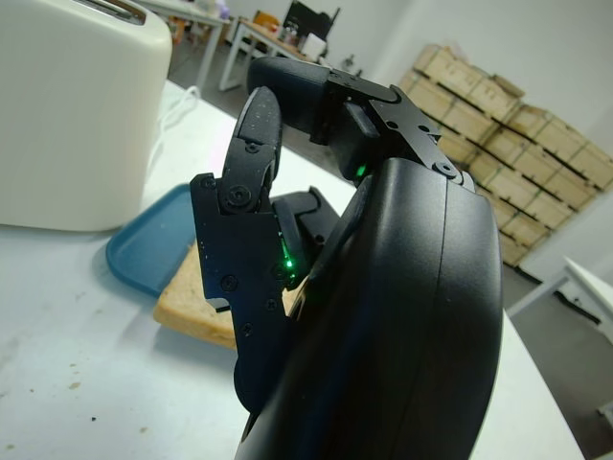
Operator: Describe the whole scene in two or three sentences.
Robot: A black robotic gripper with small green lights reaches over a white table, where a slice of bread lies by a blue tray. A cream-coloured appliance that looks like a toaster stands at the left. Behind the table are other desks with assorted items and a large stack of brown boxes against a pale wall.
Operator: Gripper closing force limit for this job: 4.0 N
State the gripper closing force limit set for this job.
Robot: 4.0 N
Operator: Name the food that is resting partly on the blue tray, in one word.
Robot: Bread
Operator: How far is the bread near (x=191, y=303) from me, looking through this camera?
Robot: 0.211 metres.
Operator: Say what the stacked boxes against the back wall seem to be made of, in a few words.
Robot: Brown cardboard
